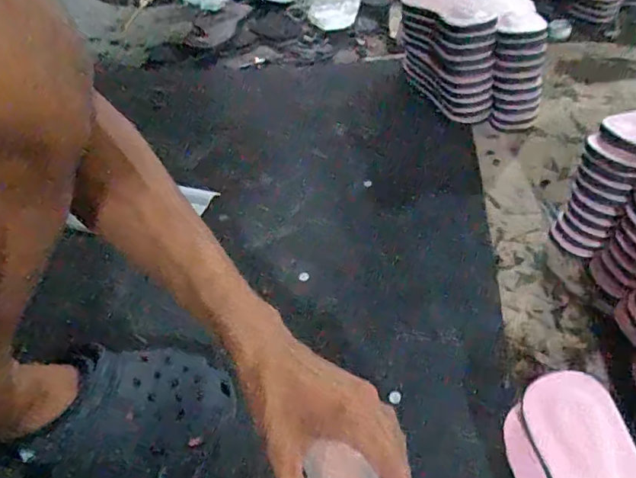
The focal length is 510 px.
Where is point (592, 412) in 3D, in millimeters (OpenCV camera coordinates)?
(210, 132, 374)

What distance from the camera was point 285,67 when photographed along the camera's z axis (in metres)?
1.143

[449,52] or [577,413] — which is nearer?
[577,413]

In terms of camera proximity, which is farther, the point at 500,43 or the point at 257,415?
the point at 500,43

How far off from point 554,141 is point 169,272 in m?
0.633

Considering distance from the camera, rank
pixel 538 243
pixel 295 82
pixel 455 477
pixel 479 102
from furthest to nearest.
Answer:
1. pixel 295 82
2. pixel 479 102
3. pixel 538 243
4. pixel 455 477

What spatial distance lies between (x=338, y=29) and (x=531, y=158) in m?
0.667

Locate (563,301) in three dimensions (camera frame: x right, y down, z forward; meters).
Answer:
(0.288, 0.073, 0.574)

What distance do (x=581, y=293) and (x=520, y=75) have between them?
353mm

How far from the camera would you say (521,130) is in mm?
790

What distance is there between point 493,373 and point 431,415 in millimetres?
80

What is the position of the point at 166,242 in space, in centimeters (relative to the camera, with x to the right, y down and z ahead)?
(-11.0, 0.2, 38.8)

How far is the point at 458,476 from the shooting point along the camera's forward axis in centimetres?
47.2

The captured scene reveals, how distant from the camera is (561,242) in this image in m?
0.626

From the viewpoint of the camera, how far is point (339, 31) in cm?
119.5

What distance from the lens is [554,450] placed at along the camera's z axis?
38.0 centimetres

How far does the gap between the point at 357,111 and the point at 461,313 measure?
1.731 ft

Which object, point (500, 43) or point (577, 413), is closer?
point (577, 413)

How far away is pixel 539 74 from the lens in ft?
2.395

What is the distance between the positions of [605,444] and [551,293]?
248 millimetres

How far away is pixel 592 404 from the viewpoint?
1.234ft

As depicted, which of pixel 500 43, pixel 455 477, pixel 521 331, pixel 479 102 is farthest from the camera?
pixel 479 102

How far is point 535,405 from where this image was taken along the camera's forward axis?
1.305ft
